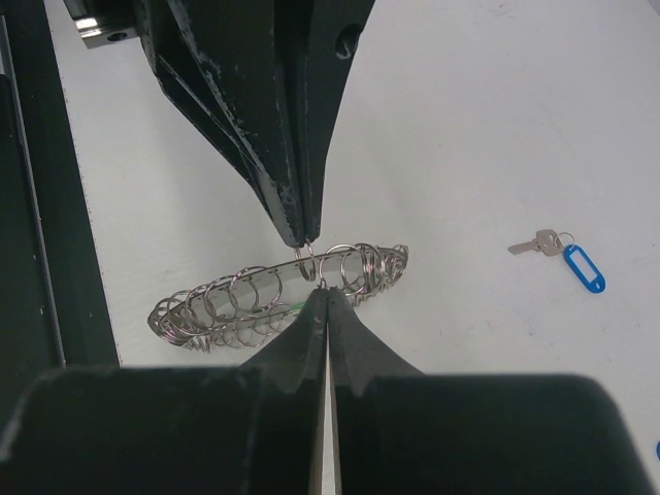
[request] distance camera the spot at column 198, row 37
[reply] 8.0 centimetres
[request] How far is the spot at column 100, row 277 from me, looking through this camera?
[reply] 28.7 centimetres
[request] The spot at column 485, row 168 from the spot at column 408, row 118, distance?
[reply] 8.7 centimetres
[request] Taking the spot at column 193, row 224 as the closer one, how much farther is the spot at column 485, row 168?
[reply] 6.8 centimetres
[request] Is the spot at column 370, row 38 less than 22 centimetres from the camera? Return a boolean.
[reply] false
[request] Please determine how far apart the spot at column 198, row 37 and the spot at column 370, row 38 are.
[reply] 38.3 centimetres
